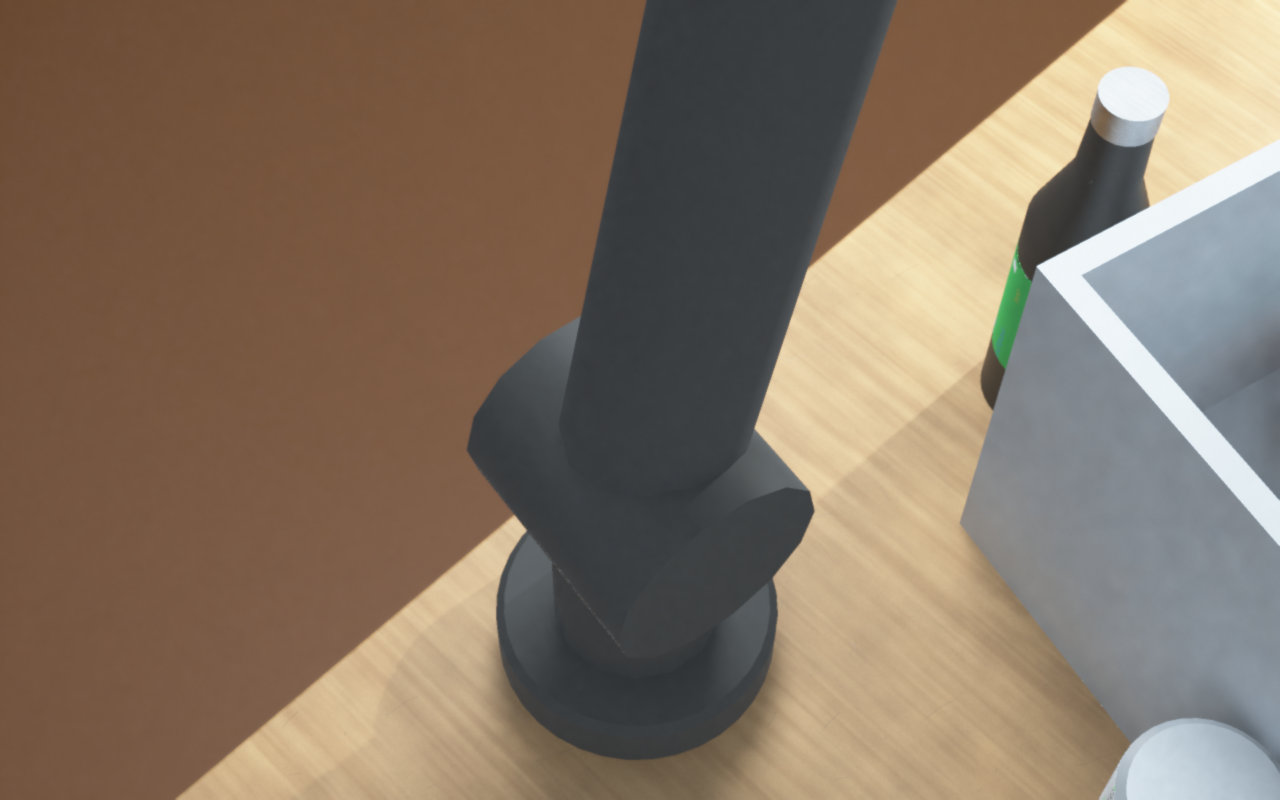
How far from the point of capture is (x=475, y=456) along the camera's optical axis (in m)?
0.85

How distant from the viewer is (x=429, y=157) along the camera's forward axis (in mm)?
2199

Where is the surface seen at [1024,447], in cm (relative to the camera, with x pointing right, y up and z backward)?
(17.3, -2.1, -91.0)

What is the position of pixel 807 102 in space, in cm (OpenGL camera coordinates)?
(5.2, 9.3, -63.0)

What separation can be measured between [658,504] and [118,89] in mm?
1615

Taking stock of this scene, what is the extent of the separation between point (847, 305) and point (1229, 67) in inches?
11.28

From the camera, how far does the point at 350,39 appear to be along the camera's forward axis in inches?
90.07

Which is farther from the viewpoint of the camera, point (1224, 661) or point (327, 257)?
point (327, 257)

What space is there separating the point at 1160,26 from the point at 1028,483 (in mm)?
393

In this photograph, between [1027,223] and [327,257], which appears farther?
[327,257]

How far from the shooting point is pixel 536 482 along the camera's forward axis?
0.82 m

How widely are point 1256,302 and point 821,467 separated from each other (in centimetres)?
22.7

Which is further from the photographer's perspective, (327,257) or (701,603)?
(327,257)

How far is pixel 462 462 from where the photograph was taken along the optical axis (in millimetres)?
1997

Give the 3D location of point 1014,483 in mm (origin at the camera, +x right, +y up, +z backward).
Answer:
(173, -39, -936)

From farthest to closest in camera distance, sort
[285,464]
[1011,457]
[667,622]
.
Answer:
[285,464]
[1011,457]
[667,622]

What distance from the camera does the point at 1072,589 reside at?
932mm

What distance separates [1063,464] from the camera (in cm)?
88.4

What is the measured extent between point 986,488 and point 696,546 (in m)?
0.23

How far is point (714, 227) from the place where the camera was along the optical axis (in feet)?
2.21

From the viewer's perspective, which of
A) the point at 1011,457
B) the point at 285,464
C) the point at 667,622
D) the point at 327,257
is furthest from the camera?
the point at 327,257

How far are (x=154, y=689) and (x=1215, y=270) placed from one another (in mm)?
1238

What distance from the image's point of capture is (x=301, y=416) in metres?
2.02
